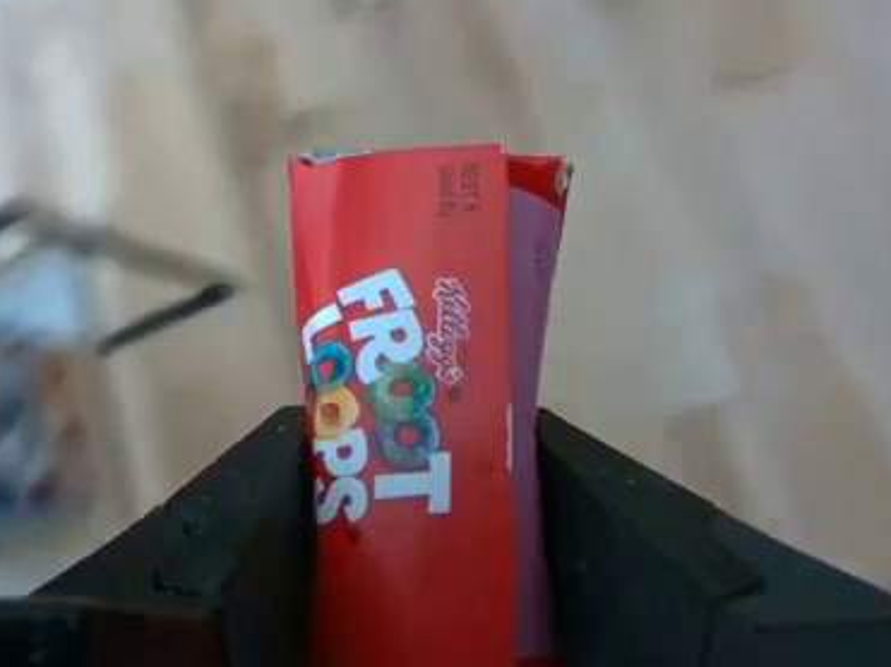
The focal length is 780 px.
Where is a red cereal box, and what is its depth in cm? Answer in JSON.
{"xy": [428, 221], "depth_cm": 8.8}
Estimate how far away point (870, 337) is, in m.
0.345
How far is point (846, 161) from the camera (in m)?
0.360
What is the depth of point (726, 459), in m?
0.359
